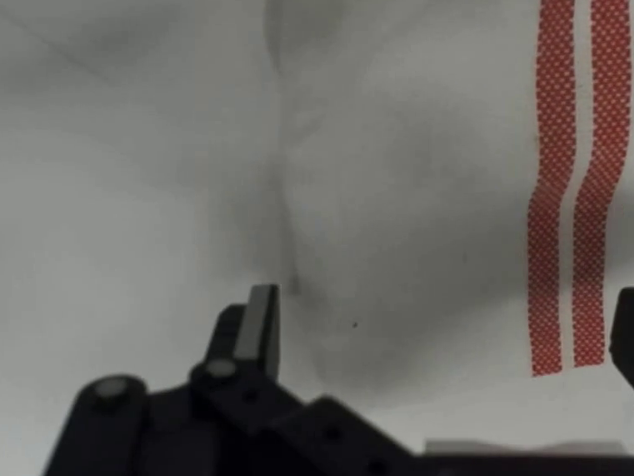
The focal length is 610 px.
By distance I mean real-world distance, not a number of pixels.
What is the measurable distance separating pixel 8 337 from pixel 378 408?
0.384ft

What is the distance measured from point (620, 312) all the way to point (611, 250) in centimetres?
3.6

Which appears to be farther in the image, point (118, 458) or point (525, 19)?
point (525, 19)

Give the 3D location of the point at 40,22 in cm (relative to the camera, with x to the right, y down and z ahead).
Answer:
(-6.7, -5.2, 15.0)

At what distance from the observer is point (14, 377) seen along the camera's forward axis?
0.187m

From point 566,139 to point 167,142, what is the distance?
110mm

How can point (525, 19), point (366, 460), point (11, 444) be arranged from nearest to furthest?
point (366, 460) → point (525, 19) → point (11, 444)

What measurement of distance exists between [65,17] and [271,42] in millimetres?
50

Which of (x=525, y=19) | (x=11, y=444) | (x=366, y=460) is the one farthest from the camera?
(x=11, y=444)

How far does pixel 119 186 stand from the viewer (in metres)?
0.168

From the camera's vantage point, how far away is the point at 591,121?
169 mm

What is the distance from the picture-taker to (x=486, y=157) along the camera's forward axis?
0.174 metres

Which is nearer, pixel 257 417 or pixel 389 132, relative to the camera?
pixel 257 417

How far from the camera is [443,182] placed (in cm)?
17.6

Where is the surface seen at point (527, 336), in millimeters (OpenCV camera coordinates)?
(70, 33, 200)

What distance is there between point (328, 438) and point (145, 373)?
116 mm

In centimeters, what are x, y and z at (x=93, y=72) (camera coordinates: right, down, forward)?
(-5.6, -4.2, 15.6)

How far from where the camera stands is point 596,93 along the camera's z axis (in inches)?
6.60

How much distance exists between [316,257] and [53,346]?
0.083 m

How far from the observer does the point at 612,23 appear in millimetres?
162

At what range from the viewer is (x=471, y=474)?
0.083 metres

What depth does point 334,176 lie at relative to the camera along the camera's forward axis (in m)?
0.172

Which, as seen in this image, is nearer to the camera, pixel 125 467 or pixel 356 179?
pixel 125 467
